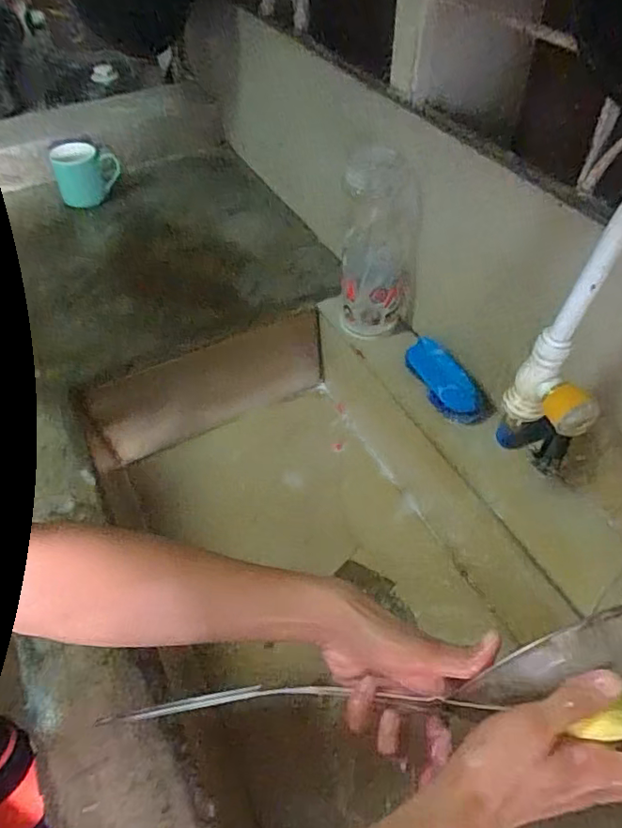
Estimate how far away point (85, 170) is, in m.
1.01
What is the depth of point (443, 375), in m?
0.71
